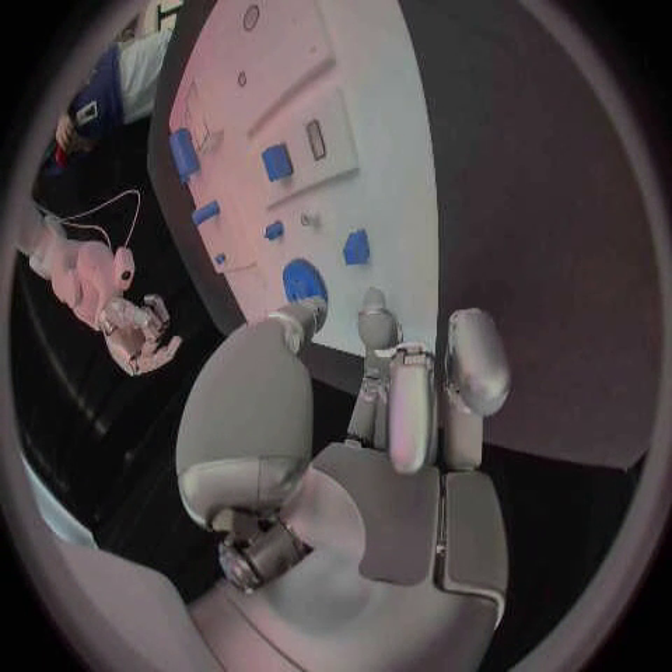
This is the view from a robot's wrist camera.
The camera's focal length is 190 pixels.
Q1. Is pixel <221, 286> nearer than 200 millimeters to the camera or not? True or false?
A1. False.

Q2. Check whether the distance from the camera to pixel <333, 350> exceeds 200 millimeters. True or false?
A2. True.

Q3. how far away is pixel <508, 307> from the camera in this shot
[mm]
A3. 110 millimeters.

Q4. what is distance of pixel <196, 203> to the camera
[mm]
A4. 256 millimeters.

